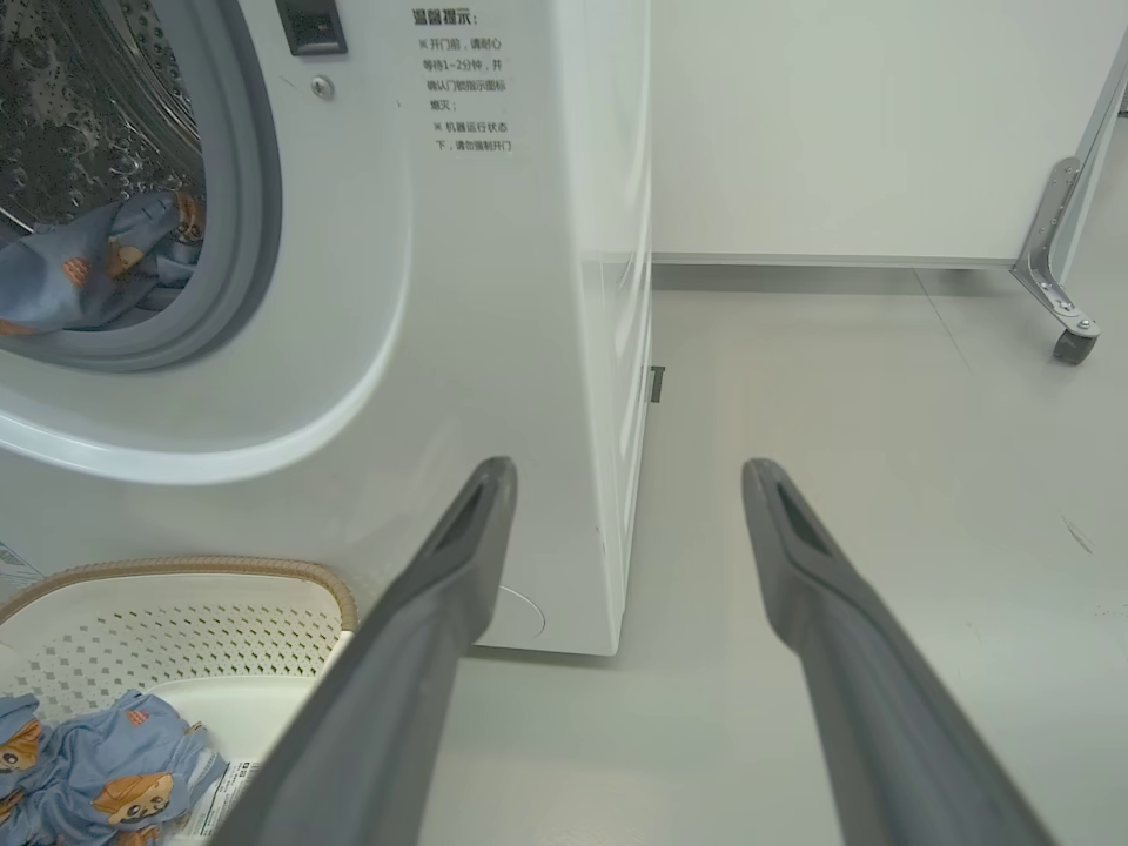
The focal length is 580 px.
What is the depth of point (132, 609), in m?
0.43
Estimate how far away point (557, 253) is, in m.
0.23
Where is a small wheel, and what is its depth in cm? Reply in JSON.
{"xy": [1073, 344], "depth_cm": 77.7}
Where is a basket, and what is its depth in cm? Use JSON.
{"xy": [216, 632], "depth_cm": 45.4}
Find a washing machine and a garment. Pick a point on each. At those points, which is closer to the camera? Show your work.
Washing machine: at (400, 336), depth ≈ 26.5 cm
Garment: at (71, 274), depth ≈ 31.3 cm
Depths: 26.5 < 31.3
Closer: washing machine
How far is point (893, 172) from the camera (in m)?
0.79
